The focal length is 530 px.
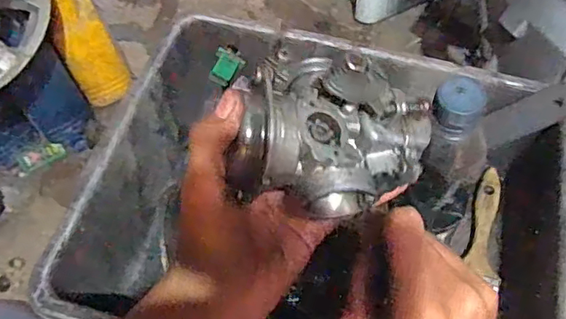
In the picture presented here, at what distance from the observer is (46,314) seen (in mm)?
372

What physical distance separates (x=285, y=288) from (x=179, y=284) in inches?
2.57

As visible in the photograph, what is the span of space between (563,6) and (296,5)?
2.212ft

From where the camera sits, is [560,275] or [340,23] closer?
[560,275]

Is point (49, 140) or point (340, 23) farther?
point (340, 23)

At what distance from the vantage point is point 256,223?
0.981 feet

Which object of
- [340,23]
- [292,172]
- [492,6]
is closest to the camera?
[292,172]

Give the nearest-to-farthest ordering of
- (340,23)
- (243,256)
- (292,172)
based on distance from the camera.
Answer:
(292,172) < (243,256) < (340,23)

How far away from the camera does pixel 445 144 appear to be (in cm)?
34.1

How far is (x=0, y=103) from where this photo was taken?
3.104 feet

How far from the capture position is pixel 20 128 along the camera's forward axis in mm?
973

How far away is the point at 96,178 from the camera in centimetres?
42.7

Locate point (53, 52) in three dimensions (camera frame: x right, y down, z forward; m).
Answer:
(-0.385, -0.180, 0.908)

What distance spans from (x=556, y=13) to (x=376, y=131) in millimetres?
448

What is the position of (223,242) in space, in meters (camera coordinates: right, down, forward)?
(-0.031, 0.044, 0.283)

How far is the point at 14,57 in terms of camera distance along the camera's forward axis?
28.68 inches

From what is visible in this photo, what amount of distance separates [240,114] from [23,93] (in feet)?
2.720

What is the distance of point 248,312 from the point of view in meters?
0.305

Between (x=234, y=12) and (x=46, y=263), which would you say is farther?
(x=234, y=12)

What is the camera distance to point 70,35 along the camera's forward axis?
888 millimetres

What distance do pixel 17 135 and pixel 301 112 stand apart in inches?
33.68

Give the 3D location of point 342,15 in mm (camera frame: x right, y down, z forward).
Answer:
(131, -315, 1148)

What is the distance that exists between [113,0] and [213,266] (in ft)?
3.480
